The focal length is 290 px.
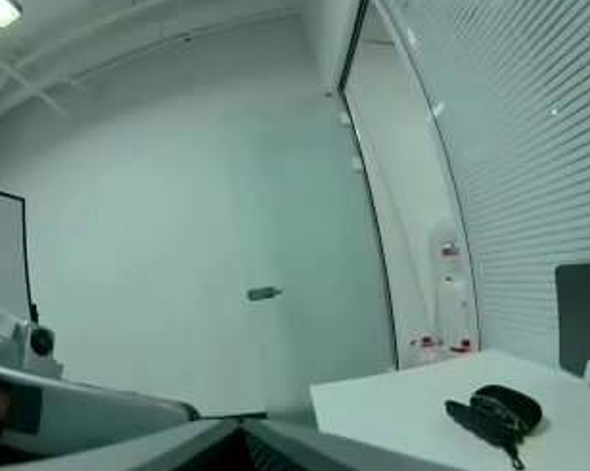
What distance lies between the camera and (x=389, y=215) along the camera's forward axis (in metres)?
1.99

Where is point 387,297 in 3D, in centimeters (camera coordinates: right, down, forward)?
(57.3, 36.5, 173.4)

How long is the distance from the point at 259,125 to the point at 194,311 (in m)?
1.35

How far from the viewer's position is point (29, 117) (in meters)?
2.12

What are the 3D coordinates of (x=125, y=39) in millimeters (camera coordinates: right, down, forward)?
(-1312, -1710, 1975)

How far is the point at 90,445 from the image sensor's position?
69 mm

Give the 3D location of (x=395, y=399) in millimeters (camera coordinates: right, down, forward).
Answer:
(240, 358, 586)

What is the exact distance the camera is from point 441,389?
1.944 ft

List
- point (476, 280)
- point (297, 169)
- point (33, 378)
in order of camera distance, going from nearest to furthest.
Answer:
point (33, 378)
point (476, 280)
point (297, 169)

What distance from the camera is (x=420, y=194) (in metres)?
2.06

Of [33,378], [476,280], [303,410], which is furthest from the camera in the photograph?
[303,410]

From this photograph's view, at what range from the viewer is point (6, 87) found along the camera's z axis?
183.6cm

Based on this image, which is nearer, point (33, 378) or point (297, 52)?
point (33, 378)

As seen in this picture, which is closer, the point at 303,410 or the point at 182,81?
the point at 303,410

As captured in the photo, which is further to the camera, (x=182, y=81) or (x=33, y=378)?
(x=182, y=81)

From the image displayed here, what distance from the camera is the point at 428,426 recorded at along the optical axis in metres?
0.45

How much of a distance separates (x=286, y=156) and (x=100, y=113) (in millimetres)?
1672

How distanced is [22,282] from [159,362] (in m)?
1.07

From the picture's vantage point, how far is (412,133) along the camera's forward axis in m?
2.15

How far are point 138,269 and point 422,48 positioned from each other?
6.534 ft

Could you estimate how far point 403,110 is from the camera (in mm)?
2194

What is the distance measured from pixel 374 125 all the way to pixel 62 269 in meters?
2.66

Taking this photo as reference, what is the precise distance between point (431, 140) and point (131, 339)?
6.852ft
